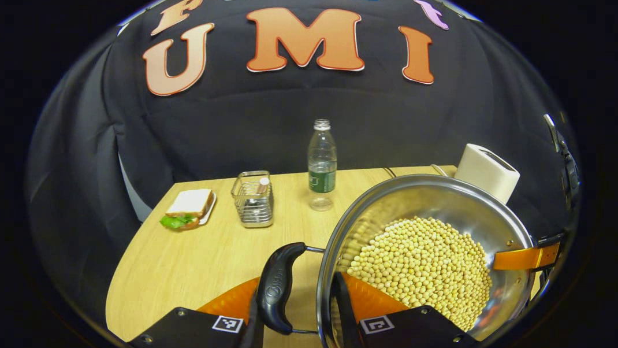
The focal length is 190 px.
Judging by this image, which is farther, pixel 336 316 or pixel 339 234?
pixel 339 234

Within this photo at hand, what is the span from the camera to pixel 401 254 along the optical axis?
0.540 ft

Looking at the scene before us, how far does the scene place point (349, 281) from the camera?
0.351 feet

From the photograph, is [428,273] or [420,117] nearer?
[428,273]

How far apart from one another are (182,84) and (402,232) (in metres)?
0.643

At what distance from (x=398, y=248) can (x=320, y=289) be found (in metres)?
0.121

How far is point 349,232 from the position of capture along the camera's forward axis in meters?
0.142

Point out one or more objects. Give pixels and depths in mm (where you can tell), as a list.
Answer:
- sandwich (187, 208)
- pot (427, 254): 160 mm

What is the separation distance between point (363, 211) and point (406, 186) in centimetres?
6.5

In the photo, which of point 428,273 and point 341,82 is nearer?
point 428,273

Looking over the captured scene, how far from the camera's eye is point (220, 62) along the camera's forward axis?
364 mm

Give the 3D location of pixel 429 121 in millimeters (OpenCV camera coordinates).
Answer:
(424, -217, 518)

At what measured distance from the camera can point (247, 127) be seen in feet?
1.647

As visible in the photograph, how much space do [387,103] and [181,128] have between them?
2.091 feet

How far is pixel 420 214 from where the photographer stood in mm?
201

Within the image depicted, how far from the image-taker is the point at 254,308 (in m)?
0.074

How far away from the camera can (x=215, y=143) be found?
1.679ft

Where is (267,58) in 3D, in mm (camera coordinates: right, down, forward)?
(-102, -348, 382)
